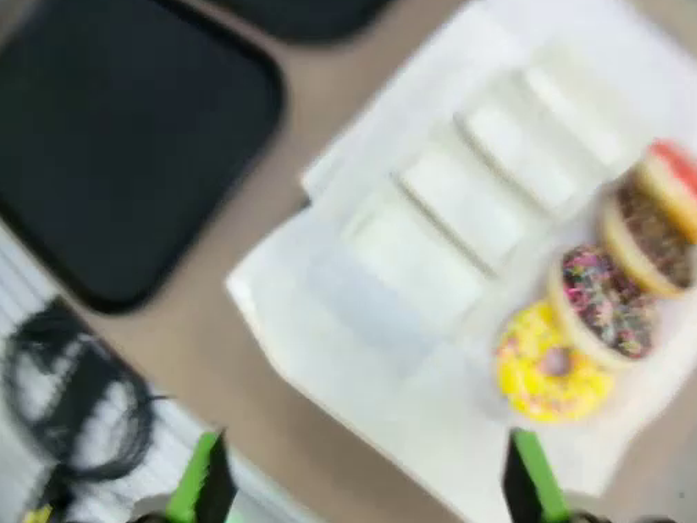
Prompt: Distance from the donuts @ (551, 366) to point (563, 58)? No need to be exact.
Response: 256 millimeters

Prompt: How much distance separates the camera from the donuts @ (551, 366)? No need to be exact.
Response: 346 millimeters

Prompt: What is the depth value of point (505, 146)? No need to be exact.
Response: 366 millimeters

Prompt: How far is point (505, 146) to point (530, 89)? No need to be exact.
Response: 59 millimeters

Prompt: Give me the depth of point (392, 447). No need to be exact.
Response: 364 millimeters

Prompt: Who's closer to the camera, point (11, 453) or point (530, 89)?
Response: Point (530, 89)

Prompt: From where this photo was taken, how far away is point (563, 58)? No need to be exact.
Response: 376 millimeters

Prompt: Give an estimate of the distance between point (380, 178) and point (668, 122). No need to be exact.
Response: 267 millimeters

